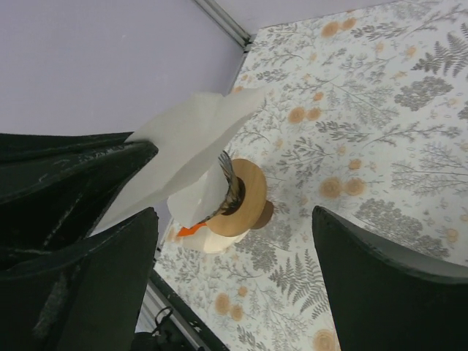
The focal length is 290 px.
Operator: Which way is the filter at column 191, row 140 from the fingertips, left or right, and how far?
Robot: Left 2.2 cm
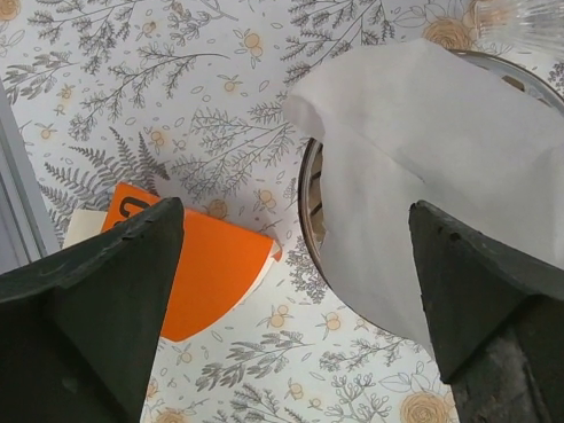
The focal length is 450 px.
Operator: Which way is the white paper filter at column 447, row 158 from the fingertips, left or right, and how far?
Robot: Right 4.6 cm
